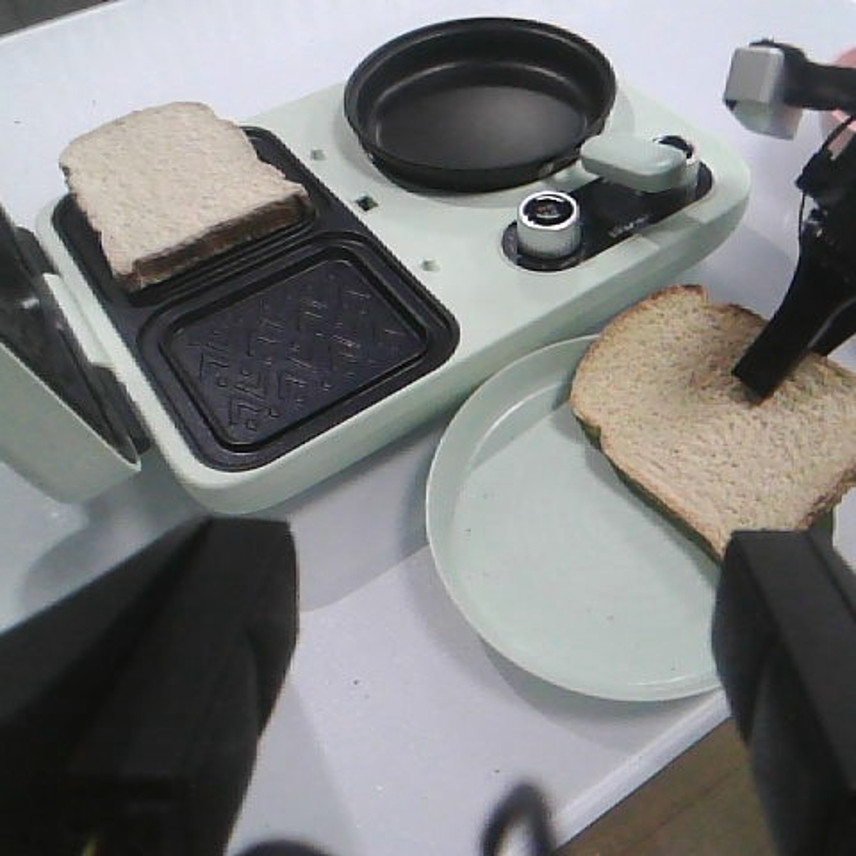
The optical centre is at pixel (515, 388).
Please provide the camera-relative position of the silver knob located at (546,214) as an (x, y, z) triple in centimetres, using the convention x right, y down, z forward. (1.6, -9.0, 45.5)
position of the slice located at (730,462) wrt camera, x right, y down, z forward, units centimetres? (10.0, 3.4, 40.5)
